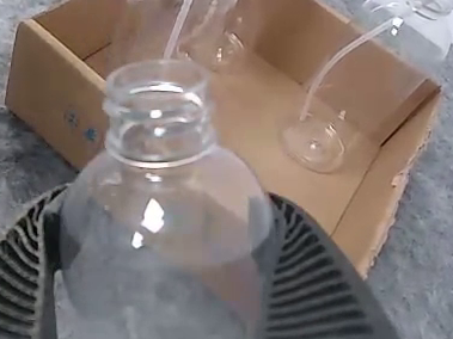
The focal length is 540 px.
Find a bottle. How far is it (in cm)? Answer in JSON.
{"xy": [167, 215], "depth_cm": 10.8}
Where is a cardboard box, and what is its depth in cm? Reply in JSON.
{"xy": [56, 84], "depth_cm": 21.2}
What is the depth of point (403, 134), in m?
0.288
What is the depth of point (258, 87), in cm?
31.6
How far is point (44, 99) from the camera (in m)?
0.223
